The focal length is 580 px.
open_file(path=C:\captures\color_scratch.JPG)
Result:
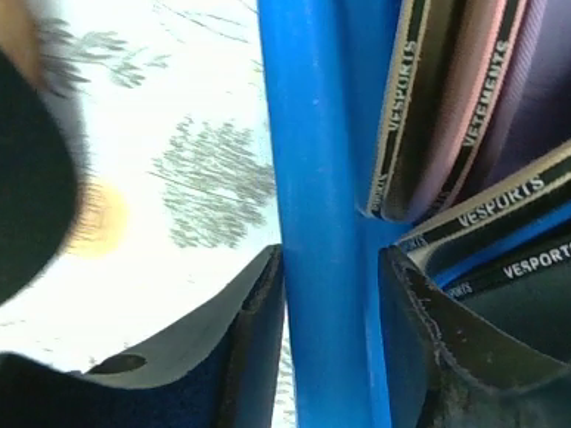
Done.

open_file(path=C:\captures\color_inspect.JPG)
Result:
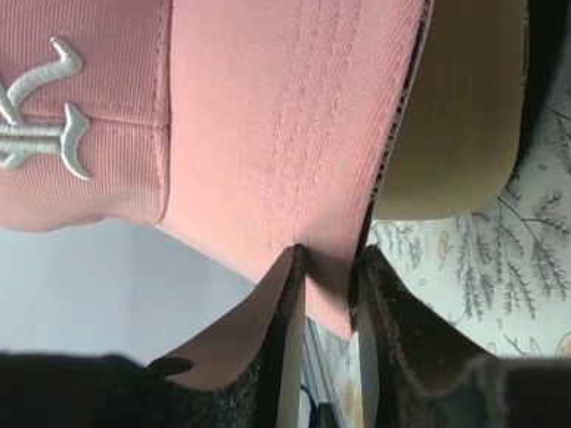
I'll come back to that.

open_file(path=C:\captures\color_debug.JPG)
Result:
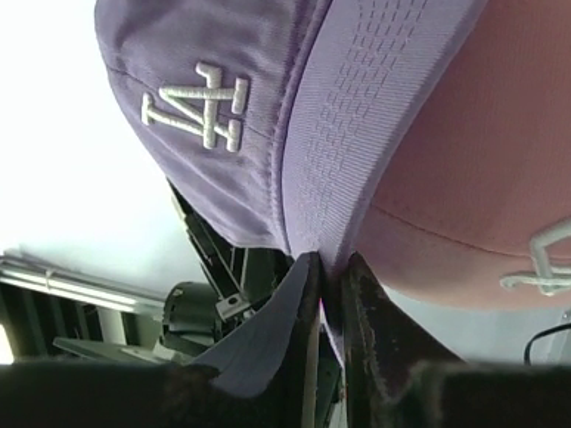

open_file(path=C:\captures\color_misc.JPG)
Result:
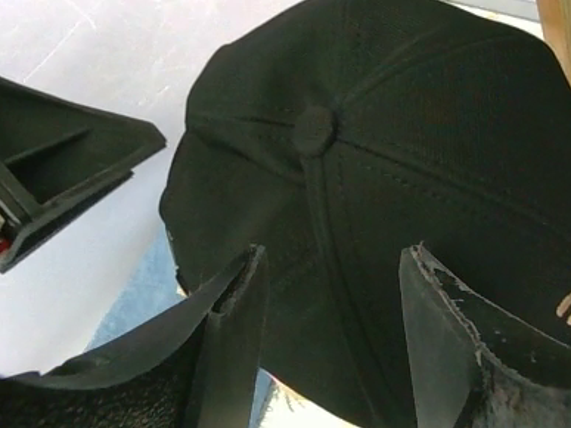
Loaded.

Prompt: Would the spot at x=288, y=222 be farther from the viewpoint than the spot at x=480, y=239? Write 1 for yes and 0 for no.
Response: 1

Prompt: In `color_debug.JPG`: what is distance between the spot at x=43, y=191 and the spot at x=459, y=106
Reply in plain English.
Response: Between the spot at x=43, y=191 and the spot at x=459, y=106, the distance is 88.2 cm.

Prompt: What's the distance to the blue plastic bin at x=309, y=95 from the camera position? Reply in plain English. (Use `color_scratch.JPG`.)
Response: From the lens, the blue plastic bin at x=309, y=95 is about 13.5 cm away.

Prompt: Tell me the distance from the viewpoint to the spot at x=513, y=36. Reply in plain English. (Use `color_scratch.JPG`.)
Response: The distance between the camera and the spot at x=513, y=36 comes out to 11.0 cm.

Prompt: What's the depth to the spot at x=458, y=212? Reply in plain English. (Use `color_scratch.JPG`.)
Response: From where the picture was taken, the spot at x=458, y=212 is about 13.3 cm away.

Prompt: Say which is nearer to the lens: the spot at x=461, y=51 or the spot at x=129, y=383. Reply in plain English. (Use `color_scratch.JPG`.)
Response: Between the spot at x=461, y=51 and the spot at x=129, y=383, the one more in the foreground is the spot at x=129, y=383.

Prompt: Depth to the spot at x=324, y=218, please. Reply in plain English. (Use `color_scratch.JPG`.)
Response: The range from the camera to the spot at x=324, y=218 is 13.3 cm.

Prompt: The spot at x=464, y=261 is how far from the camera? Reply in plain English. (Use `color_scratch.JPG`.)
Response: In camera coordinates, the spot at x=464, y=261 has a depth of 14.5 cm.

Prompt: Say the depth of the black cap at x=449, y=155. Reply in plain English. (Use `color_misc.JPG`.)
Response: The estimated depth of the black cap at x=449, y=155 from the camera is 17.0 cm.

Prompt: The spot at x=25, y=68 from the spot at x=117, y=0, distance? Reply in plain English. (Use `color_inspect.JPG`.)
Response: Straight-line distance, the spot at x=25, y=68 to the spot at x=117, y=0: 3.4 cm.

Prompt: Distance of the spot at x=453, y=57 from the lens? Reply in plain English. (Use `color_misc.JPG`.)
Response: The camera depth at the spot at x=453, y=57 is 17.6 cm.

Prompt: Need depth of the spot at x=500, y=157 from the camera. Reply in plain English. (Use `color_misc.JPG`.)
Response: Looking through the camera, the spot at x=500, y=157 is about 17.0 cm away.

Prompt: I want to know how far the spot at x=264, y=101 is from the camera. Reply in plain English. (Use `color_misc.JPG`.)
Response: By my estimate, the spot at x=264, y=101 is 20.2 cm from the camera.

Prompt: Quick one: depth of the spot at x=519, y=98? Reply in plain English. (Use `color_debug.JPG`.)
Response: In camera coordinates, the spot at x=519, y=98 has a depth of 16.2 cm.

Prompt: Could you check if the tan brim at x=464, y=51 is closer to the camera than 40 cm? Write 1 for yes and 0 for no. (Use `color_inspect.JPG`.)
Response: 1

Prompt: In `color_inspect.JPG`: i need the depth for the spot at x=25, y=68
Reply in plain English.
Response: The spot at x=25, y=68 sits 17.0 cm from the camera.

